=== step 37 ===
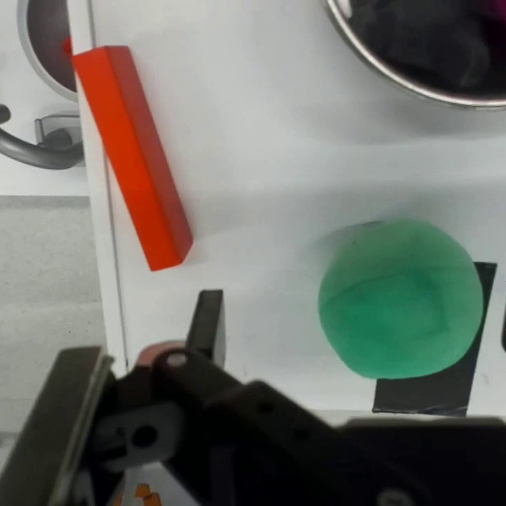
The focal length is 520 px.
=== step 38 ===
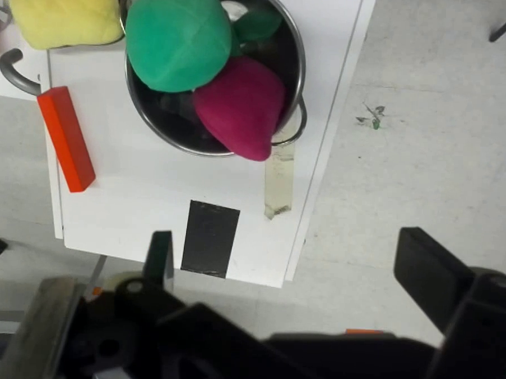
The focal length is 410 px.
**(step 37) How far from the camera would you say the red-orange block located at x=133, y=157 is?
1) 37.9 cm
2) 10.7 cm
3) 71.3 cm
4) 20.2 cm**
4

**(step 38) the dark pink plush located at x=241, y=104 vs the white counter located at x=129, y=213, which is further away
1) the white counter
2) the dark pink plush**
1

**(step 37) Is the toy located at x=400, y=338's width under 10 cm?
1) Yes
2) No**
1

